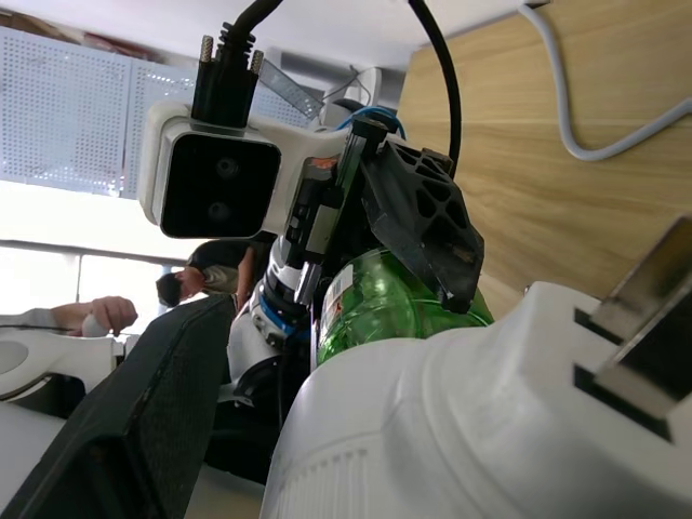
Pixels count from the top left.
depth at the spot at pixel (307, 260):
6.3 inches
viewer distance to the spot at pixel (330, 217):
6.0 inches
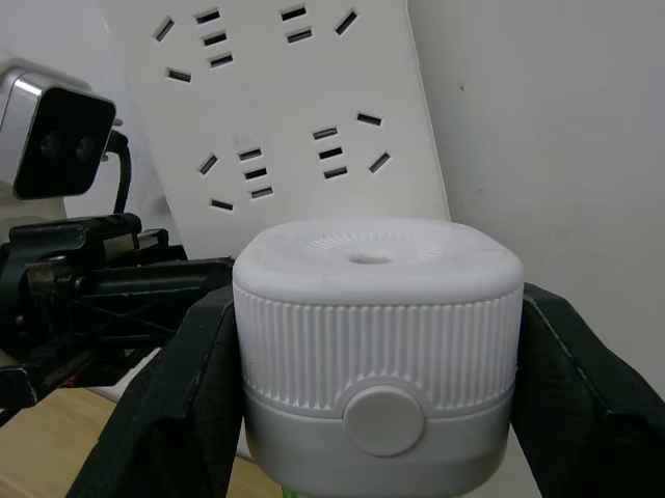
depth at the spot at pixel (181, 352):
2.6 inches
viewer distance to the spot at pixel (289, 98):
5.1 inches
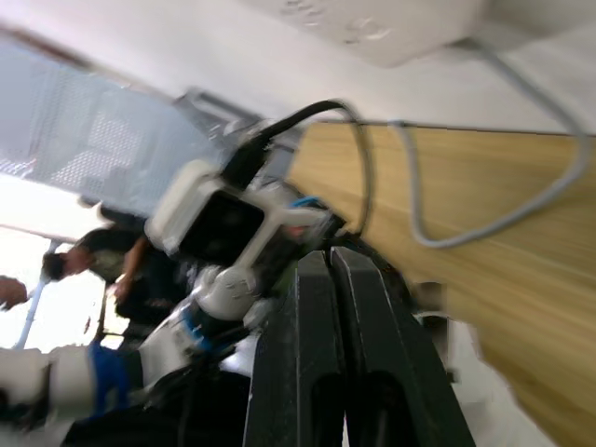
depth at the spot at pixel (493, 220):
13.6 inches
viewer distance to the spot at pixel (534, 329):
11.4 inches
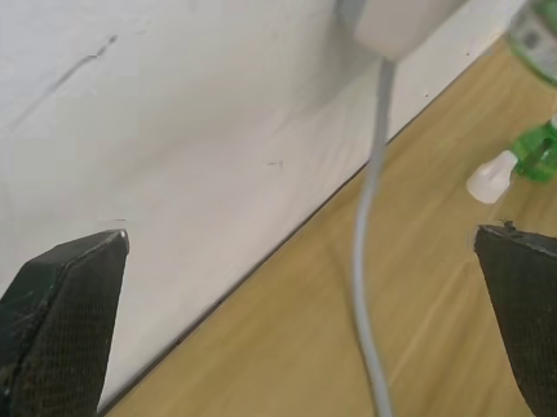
depth at the spot at pixel (110, 156):
5.9 inches
viewer distance to the spot at pixel (49, 29):
4.3 inches
